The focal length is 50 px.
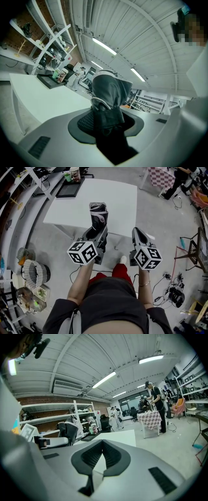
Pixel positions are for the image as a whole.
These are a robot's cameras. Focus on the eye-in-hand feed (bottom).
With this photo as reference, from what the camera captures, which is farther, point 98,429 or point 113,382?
point 113,382

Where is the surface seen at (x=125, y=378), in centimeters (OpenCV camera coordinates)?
(132.0, -228.7, 243.9)

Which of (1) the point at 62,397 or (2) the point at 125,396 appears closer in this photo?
(1) the point at 62,397

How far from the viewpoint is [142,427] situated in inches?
52.87

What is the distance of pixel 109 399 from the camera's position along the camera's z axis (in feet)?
16.819

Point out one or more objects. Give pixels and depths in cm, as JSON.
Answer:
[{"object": "table", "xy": [120, 437], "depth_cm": 54.2}]

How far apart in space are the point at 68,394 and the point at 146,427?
4072mm

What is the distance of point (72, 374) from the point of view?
1.374 meters

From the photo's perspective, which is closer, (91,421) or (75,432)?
(75,432)

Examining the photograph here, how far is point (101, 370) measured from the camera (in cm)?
160.5

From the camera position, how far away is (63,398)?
1.945 m

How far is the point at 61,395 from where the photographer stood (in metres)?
1.769

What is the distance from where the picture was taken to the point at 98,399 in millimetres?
3875

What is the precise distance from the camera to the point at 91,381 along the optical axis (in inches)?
84.21

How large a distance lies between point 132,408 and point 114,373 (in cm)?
341.6

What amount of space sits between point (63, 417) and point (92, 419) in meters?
1.304

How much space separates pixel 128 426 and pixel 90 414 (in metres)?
2.518

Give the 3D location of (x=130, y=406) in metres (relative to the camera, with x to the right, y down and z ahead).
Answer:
(2.754, -1.031, 4.638)
